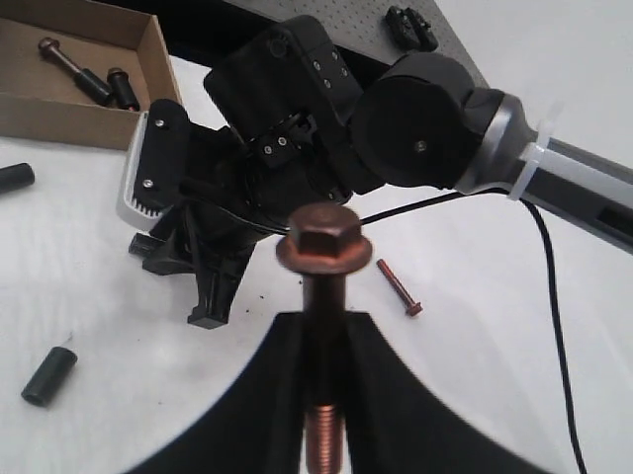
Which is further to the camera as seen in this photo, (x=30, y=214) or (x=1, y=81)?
(x=1, y=81)

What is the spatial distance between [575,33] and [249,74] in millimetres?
790

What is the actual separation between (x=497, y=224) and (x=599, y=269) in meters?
0.18

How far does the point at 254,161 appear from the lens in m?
0.28

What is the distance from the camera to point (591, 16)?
2.680 ft

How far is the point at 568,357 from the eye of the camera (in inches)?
26.21

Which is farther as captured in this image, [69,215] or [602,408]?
[602,408]

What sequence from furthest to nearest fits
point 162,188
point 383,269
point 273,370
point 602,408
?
point 602,408
point 383,269
point 162,188
point 273,370

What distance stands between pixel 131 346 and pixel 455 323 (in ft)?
1.22

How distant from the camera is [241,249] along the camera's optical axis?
29.8 cm

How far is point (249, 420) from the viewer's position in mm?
73

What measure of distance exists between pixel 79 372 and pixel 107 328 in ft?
0.12

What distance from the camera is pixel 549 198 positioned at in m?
0.27

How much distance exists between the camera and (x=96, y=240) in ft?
1.26

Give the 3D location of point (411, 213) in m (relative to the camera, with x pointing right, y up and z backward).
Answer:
(0.128, 0.003, -0.658)

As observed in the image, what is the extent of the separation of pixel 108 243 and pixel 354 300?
244 mm

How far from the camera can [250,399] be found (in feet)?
0.26

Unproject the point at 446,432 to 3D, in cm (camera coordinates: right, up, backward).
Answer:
(1.8, -3.0, -6.9)

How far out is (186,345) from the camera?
0.38 meters

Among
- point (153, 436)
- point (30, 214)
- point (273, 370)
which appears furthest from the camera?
point (30, 214)

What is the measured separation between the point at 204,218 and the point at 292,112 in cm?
8.0

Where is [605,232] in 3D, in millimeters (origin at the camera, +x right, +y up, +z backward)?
(157, -9, -268)

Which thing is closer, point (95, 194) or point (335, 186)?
point (335, 186)
